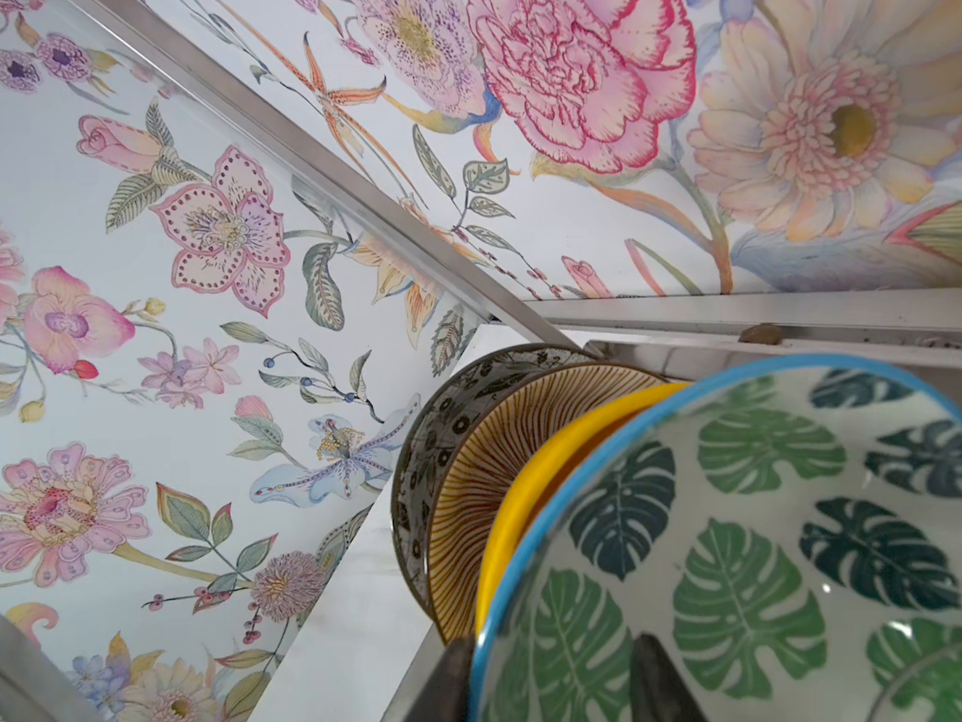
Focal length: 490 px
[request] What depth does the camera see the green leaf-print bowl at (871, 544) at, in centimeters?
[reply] 12.4 cm
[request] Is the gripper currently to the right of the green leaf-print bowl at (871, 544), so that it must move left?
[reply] No
